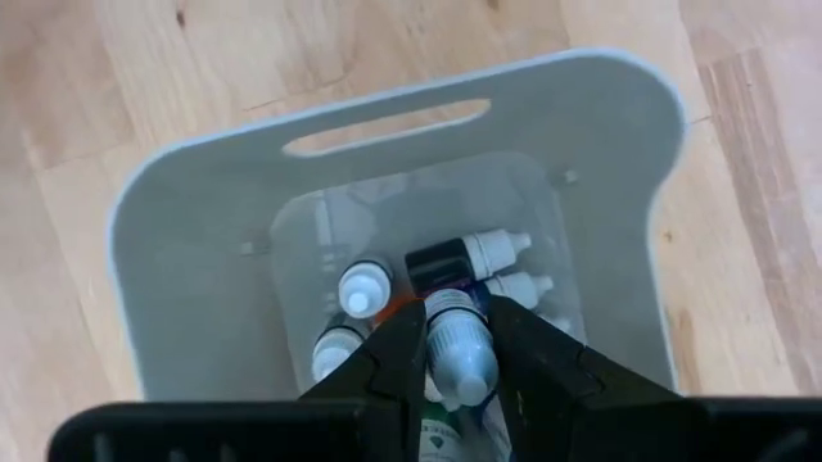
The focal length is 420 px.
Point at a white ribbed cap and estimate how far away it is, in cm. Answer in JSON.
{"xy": [495, 245], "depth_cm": 14.5}
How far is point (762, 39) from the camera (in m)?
0.153
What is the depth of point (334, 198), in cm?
15.9
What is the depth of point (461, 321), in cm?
8.9
